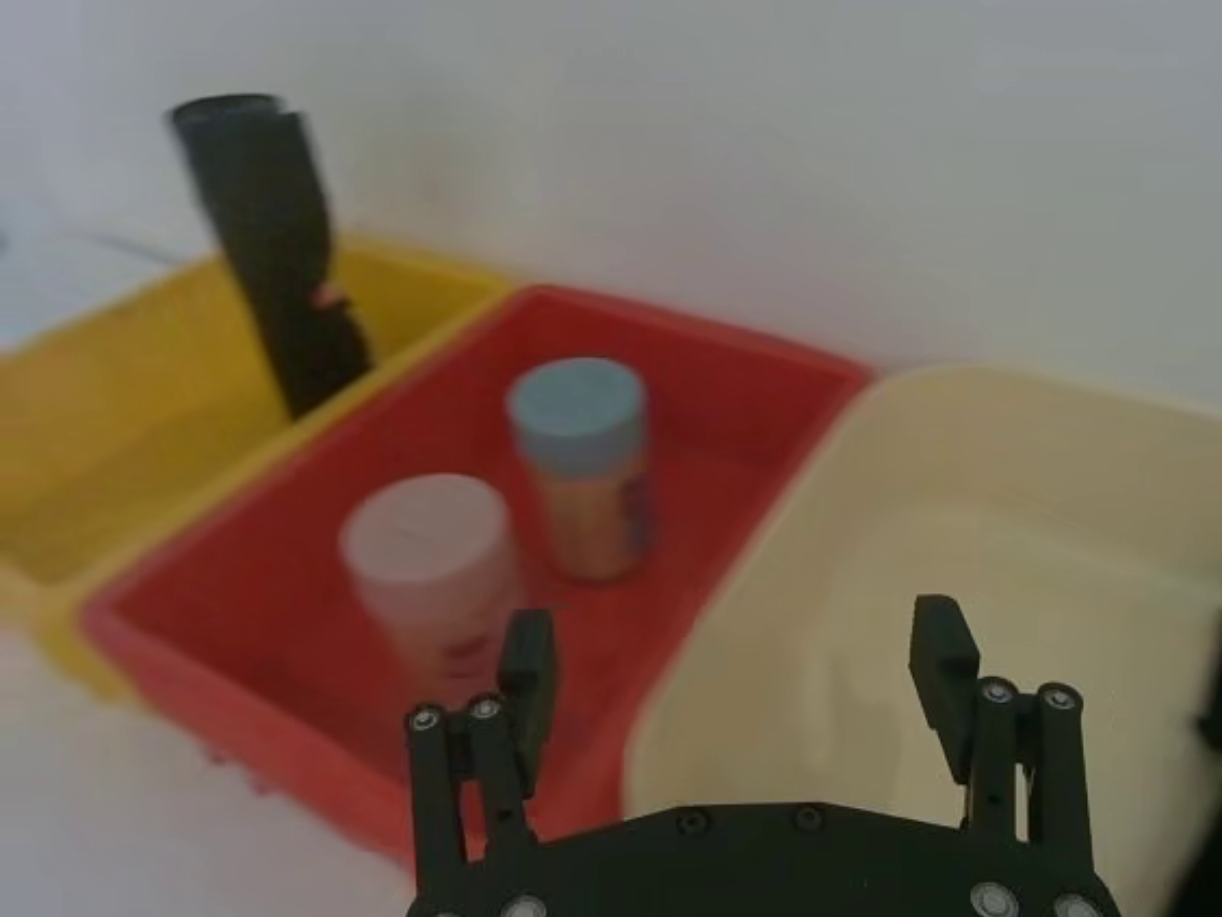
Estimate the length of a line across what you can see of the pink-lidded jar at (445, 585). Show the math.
Real size ≈ 4.7 cm
Opposite edges: (372, 618), (515, 555)
Size in the image = √((515 − 372)² + (618 − 555)²) = 156 px
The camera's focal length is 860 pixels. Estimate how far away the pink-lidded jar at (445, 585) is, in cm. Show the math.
Depth = focal length × real size / size in the image = 860 × 4.7 / 156 = 25.9 cm
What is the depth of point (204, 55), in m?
0.481
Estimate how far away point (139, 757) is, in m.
0.300
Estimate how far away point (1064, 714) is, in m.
0.141
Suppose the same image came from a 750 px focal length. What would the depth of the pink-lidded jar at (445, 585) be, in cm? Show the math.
Depth = focal length × real size / size in the image = 750 × 4.7 / 156 = 22.6 cm
